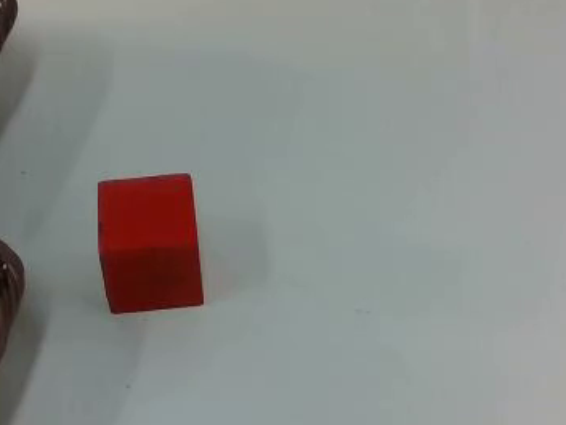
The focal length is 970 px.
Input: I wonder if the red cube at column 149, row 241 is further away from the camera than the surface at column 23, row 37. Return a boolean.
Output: False
